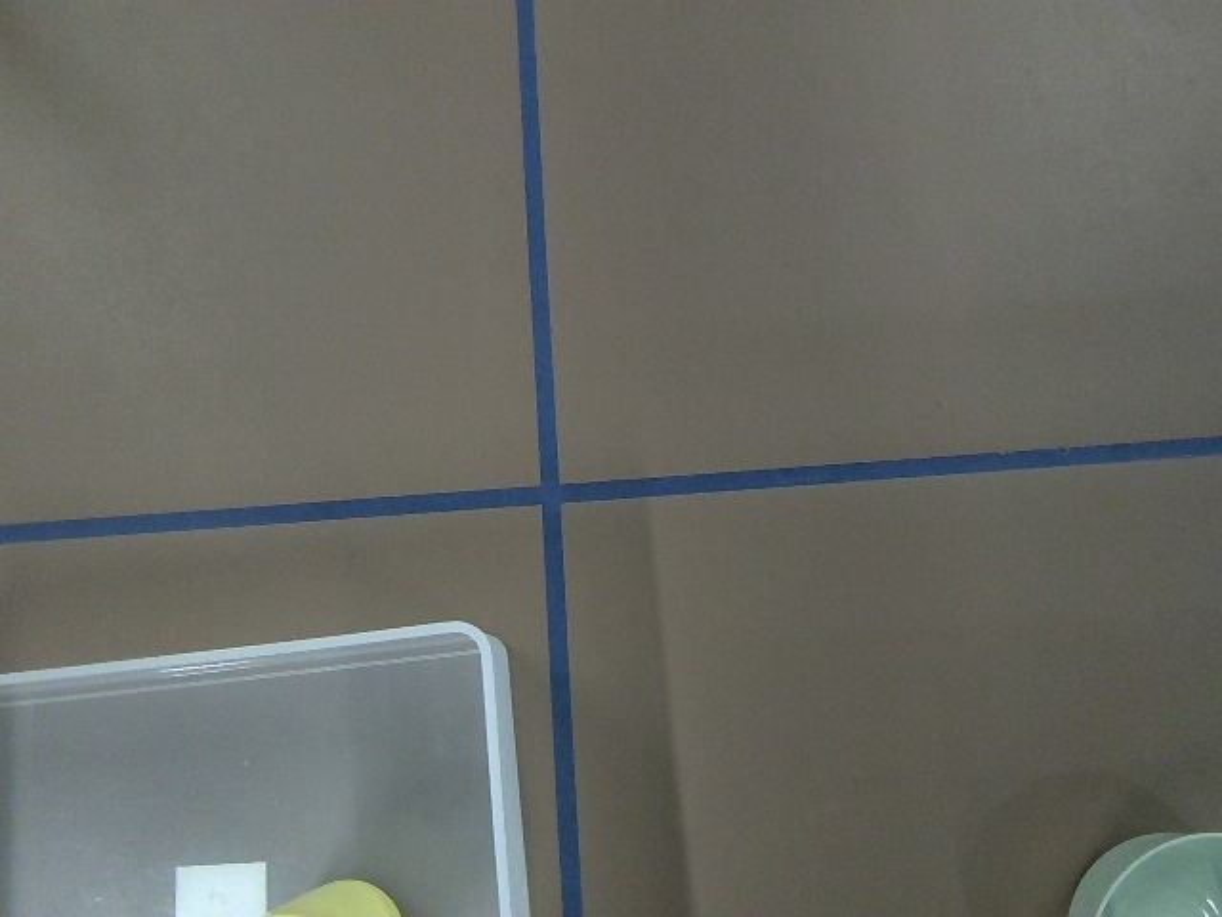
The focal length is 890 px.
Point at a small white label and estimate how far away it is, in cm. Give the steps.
Location: (226, 889)
Edges: (176, 889), (266, 889)
Size in pixels = 266 - 176 = 90 px
True size ≈ 4.5 cm
Depth = focal length × true size / size in pixels = 890 × 4.5 / 90 = 44.5 cm
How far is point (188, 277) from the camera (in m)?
0.485
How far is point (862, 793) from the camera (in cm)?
43.6
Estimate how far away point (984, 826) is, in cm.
43.2
